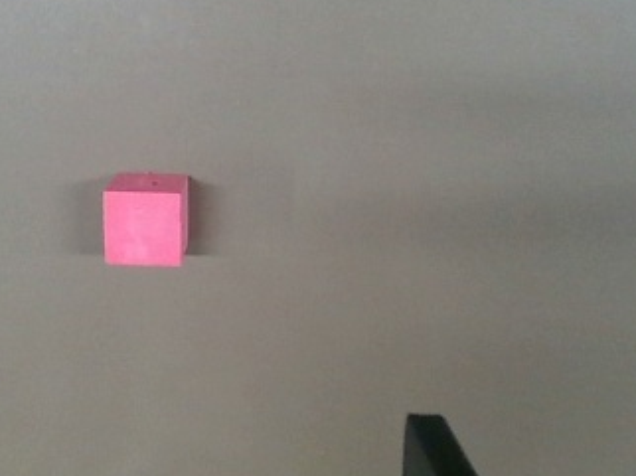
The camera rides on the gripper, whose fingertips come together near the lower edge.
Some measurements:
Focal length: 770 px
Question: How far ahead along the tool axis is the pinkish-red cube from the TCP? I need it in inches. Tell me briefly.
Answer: Around 16.5 inches to go.

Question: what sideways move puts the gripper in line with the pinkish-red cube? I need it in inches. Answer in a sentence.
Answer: That's 2.1 inches to the left.

